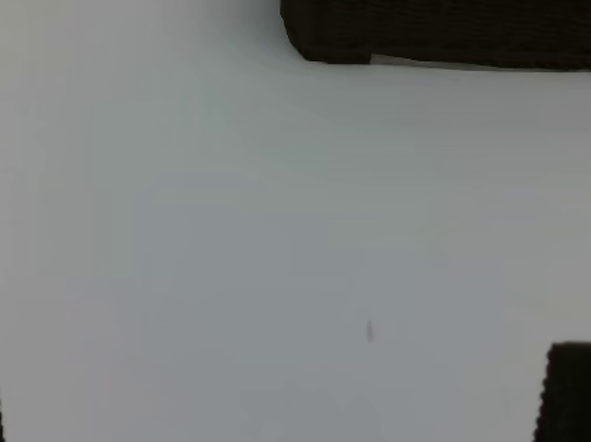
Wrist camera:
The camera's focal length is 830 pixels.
How far forward must the end effector still travel before its fingertips draw level with the dark basket at (587, 4)?
A) 21.6 cm
B) 37.8 cm
B

I need to center on the dark basket at (587, 4). Shift left or right?
A) left
B) right
B

